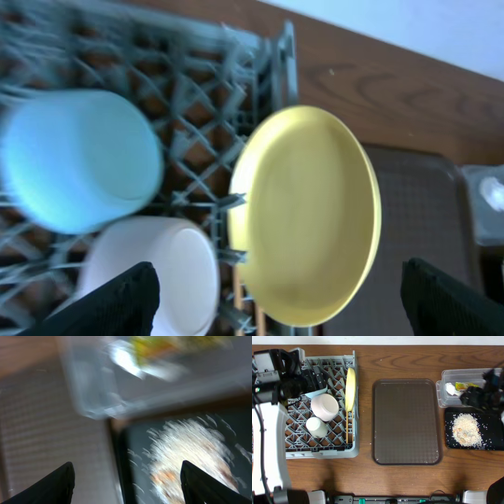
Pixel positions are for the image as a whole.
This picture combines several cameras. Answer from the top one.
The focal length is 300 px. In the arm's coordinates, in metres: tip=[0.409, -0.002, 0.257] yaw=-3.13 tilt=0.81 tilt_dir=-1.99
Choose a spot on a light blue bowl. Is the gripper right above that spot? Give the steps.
Light blue bowl: pixel (78, 172)
Where the gripper would land: (191, 260)
Error right in the image ≈ -0.083 m
Error up in the image ≈ 0.057 m
Image right, in the arm's axes = (cos(yaw), sin(yaw)) = (cos(-3.13), sin(-3.13)) = (-1.000, -0.012)
Image up, in the arm's axes = (-sin(yaw), cos(yaw)) = (0.012, -1.000)
Move = error right · image right + error up · image up = -0.083 · (-1.000, -0.012) + 0.057 · (0.012, -1.000) = (0.084, -0.056) m
Goal = tip + move = (0.409, -0.002) + (0.084, -0.056) = (0.493, -0.058) m
Distance to move = √(0.084² + (-0.056)²) = 0.101 m
Lined up (within 0.02 m)? 0.101 ≥ 0.02, so no
